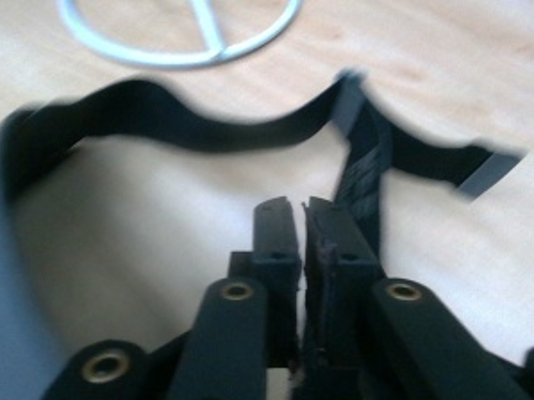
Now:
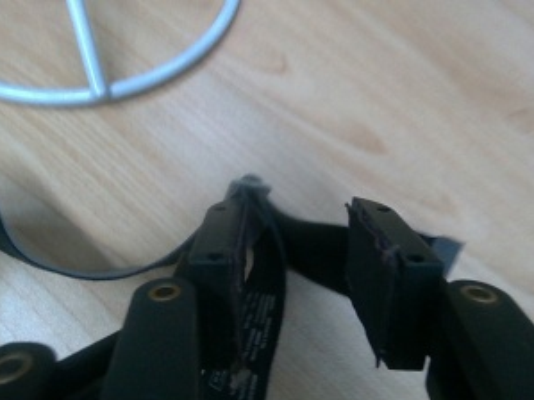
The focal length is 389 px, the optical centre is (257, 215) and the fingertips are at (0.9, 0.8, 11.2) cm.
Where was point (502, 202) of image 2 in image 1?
[524, 105]
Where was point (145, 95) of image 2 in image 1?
[244, 58]
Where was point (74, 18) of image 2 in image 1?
[194, 5]
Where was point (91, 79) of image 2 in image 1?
[209, 45]
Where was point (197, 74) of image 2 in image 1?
[276, 45]
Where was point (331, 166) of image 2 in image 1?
[384, 91]
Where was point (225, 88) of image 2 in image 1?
[298, 51]
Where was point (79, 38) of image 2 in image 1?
[200, 20]
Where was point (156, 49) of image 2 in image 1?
[247, 30]
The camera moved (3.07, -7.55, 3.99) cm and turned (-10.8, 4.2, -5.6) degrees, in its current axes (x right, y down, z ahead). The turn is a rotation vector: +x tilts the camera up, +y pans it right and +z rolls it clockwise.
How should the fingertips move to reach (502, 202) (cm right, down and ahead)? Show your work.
Same point in image 1: (524, 105)
Lens distortion: small
Corrected for the turn = (524, 105) rotated by (10.8, -4.2, 5.6) degrees = (513, 55)
Parallax in y = 55 - 202 = -147 px
Pixels from centre = 55 - 215 = -160 px
Depth = (focal length × move down - pixels from centre × move ahead) / parallax = (389 × (-7.55) - (-160) × 3.99) / (-147) = (-2936.95 - (-638.4)) / (-147) = -2298.55 / (-147) = 15.6 cm
Right of the camera = (x - centre x) × depth / focal length = (502 - 257) × 15.6 / 389 = 9.8 cm
Down from the camera = (y - centre y) × depth / focal length = (202 - 215) × 15.6 / 389 = -0.5 cm
Offset = (right, down, depth) - fingertips = (9.8, -0.5, 15.6) - (0.9, 0.8, 11.2) = (8.9, -1.3, 4.4) cm
Between the fingers? no
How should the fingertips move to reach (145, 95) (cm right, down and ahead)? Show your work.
Same point in image 1: (244, 58)
Lens distortion: small
Corrected for the turn = (244, 58) rotated by (10.8, -4.2, 5.6) degrees = (233, -38)
Parallax in y = -38 - 95 = -133 px
Pixels from centre = -38 - 215 = -253 px
Depth = (focal length × move down - pixels from centre × move ahead) / parallax = (389 × (-7.55) - (-253) × 3.99) / (-133) = (-2936.95 - (-1009.47)) / (-133) = -1927.48 / (-133) = 14.5 cm
Right of the camera = (x - centre x) × depth / focal length = (145 - 257) × 14.5 / 389 = -4.2 cm
Down from the camera = (y - centre y) × depth / focal length = (95 - 215) × 14.5 / 389 = -4.5 cm
Offset = (right, down, depth) - fingertips = (-4.2, -4.5, 14.5) - (0.9, 0.8, 11.2) = (-5.1, -5.3, 3.3) cm
Between the fingers? no
